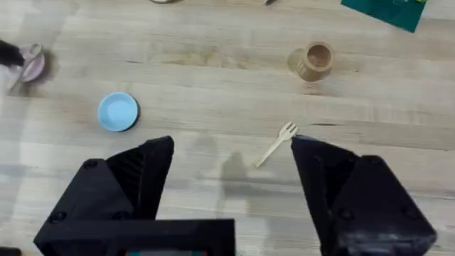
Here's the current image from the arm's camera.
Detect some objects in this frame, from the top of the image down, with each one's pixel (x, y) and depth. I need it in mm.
- wooden cup: [316, 65]; 505 mm
- pink cup: [35, 68]; 533 mm
- light blue bowl: [118, 112]; 520 mm
- wooden fork: [289, 129]; 506 mm

